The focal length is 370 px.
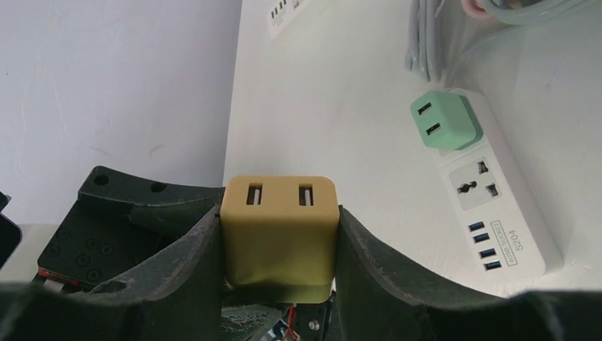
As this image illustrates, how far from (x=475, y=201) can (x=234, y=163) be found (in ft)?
1.539

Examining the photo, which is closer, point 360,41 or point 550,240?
point 550,240

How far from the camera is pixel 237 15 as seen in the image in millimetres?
736

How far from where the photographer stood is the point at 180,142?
2.356 feet

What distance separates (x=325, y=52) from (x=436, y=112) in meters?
0.249

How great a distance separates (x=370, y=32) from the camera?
0.423m

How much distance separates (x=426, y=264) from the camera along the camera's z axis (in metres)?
0.364

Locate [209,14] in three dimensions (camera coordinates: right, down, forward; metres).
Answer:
(-0.178, -0.302, 0.701)

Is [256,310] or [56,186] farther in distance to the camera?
[56,186]

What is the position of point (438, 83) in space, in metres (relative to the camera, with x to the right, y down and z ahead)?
(0.131, -0.084, 0.357)

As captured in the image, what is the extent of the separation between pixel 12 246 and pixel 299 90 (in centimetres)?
40.6

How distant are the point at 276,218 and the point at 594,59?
0.271m

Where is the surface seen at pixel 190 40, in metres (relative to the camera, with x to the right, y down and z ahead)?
(-0.212, -0.248, 0.691)

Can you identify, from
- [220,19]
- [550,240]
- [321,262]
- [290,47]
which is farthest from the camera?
[220,19]

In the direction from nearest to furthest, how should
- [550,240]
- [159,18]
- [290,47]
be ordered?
[550,240], [290,47], [159,18]

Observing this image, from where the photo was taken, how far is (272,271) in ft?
0.438

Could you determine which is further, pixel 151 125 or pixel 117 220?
pixel 151 125

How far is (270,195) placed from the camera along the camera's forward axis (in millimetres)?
133

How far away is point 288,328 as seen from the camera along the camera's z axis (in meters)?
0.528

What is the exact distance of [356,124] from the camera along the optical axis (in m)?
0.441

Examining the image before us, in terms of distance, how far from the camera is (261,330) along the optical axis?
0.483 feet

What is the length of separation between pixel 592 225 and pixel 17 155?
72.3 centimetres

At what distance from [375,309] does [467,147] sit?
25.5 centimetres
